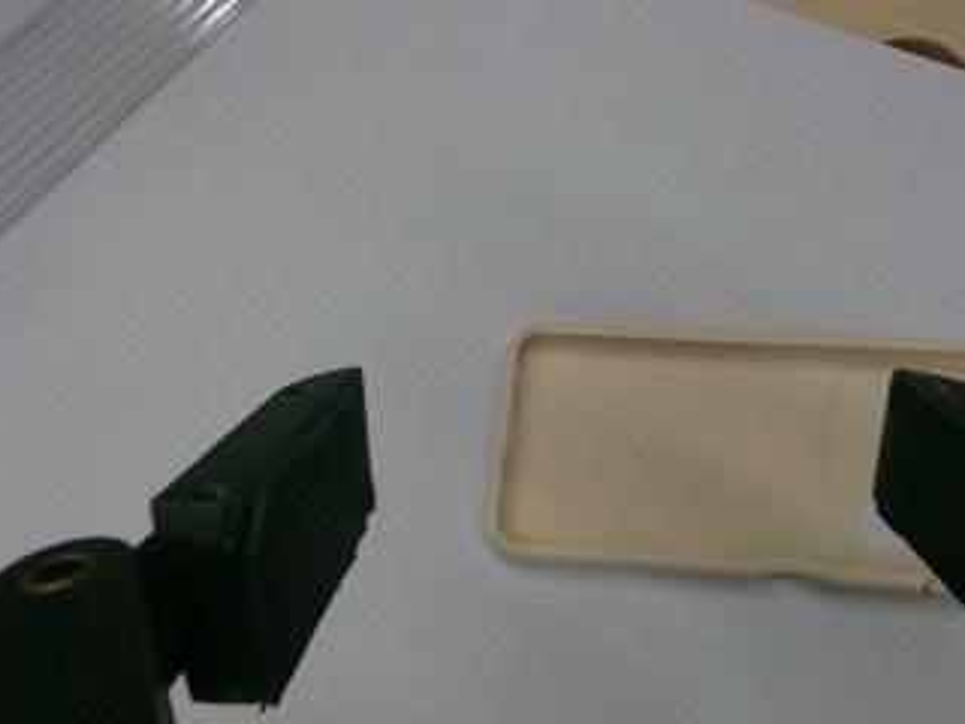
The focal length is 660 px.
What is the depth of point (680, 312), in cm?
24.3
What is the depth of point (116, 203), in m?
0.281
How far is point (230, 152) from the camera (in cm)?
28.7
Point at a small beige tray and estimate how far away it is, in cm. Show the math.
Position in the image: (689, 441)
Opposite edges: (738, 571), (758, 336)
Apparent size = √((758 - 738)² + (571 - 336)²) = 236 px
Real size ≈ 8.1 cm
Distance from the camera = focal length × real size / apparent size = 660 × 8.1 / 236 = 22.7 cm
